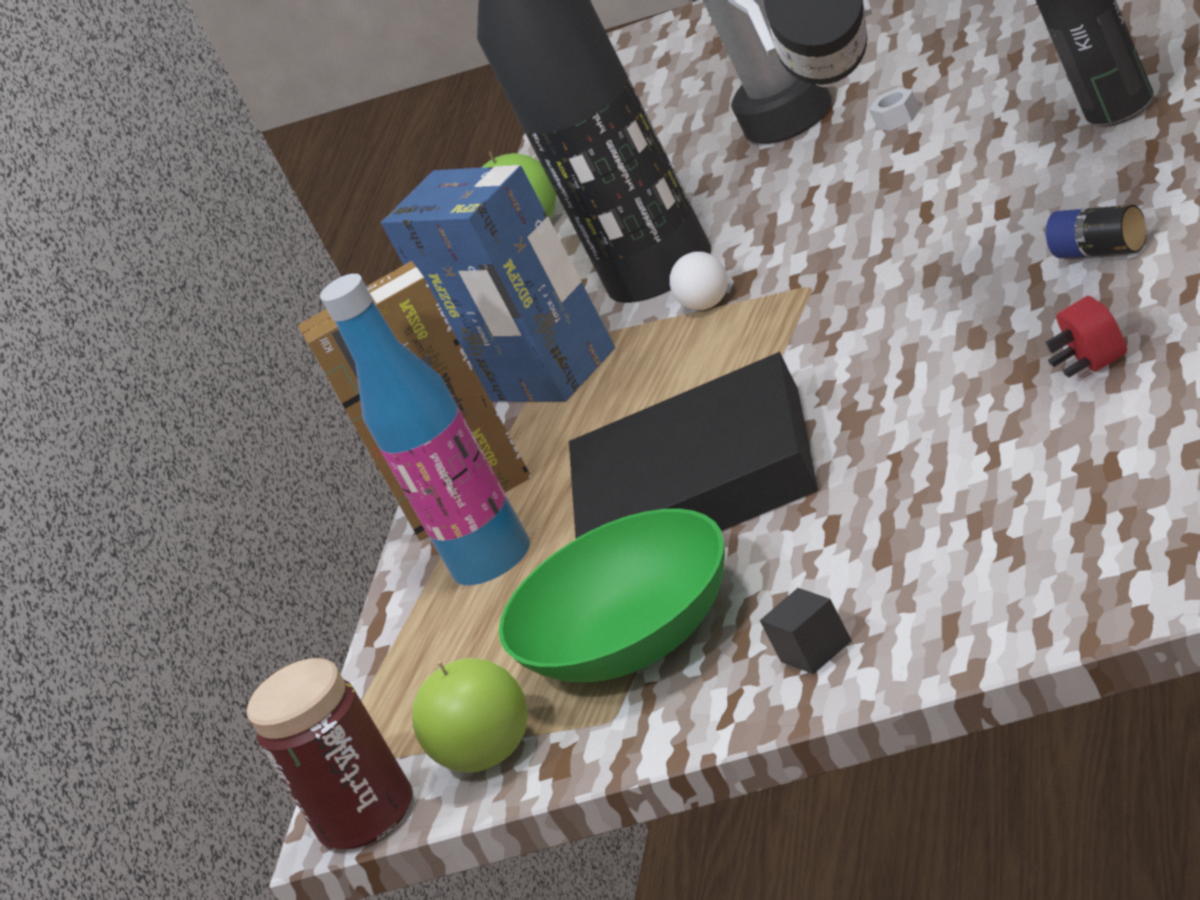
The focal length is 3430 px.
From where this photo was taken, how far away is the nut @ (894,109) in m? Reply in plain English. The camera is 2.65 metres from the nut @ (894,109).
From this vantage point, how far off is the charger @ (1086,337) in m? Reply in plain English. Roughly 2.20 metres from the viewpoint.
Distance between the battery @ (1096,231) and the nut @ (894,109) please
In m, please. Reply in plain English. The distance is about 0.36 metres.
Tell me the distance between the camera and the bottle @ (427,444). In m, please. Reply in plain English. 2.29 metres.
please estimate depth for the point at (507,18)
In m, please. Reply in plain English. About 2.50 metres.
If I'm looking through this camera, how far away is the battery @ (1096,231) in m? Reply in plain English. Somewhere near 2.33 metres.
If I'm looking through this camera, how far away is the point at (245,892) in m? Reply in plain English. Maybe 2.75 metres.
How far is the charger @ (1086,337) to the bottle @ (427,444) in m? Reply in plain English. 0.44 metres
